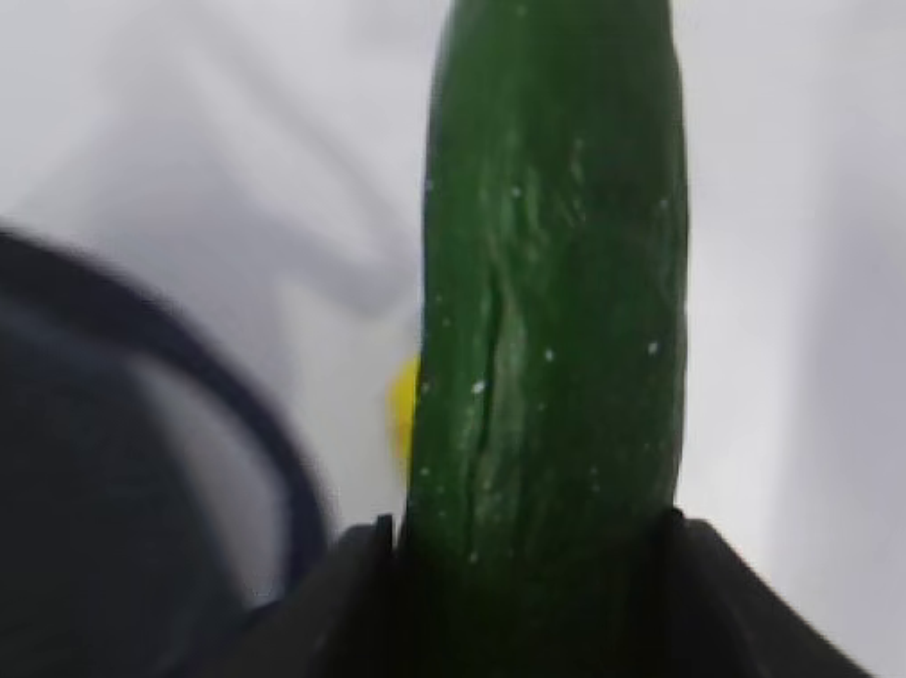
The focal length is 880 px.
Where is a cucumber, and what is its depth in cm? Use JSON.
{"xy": [554, 349], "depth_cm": 10.0}
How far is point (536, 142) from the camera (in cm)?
9.9
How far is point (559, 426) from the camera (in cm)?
10.1
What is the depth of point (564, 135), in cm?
9.8
